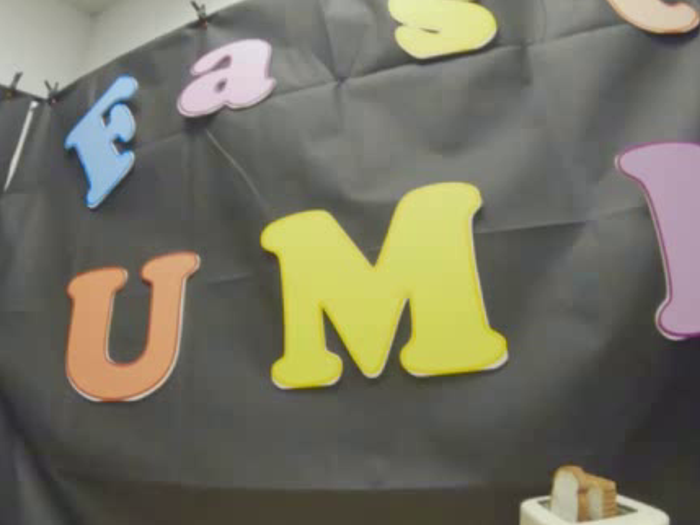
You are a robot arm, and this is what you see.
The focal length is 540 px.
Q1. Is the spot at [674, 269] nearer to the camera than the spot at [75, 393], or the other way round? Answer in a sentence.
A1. The spot at [674, 269] is closer to the camera.

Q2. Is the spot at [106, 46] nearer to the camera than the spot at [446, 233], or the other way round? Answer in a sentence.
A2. The spot at [446, 233] is closer to the camera.

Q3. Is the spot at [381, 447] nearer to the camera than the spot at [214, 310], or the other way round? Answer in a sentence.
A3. The spot at [381, 447] is closer to the camera.

